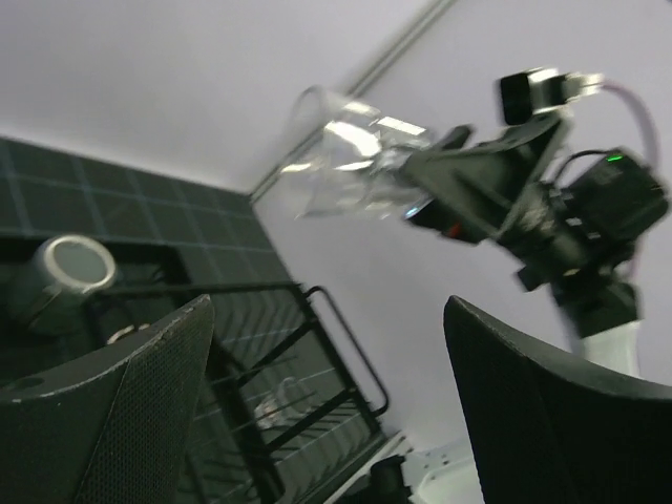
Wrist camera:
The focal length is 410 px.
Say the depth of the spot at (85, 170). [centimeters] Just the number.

72.3

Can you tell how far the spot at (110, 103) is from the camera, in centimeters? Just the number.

70.8

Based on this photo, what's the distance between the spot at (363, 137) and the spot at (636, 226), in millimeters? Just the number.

234

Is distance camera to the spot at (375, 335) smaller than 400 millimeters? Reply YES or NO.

NO

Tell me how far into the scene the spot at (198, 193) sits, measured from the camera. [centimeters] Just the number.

94.7

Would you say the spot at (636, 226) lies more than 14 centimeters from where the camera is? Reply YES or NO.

YES

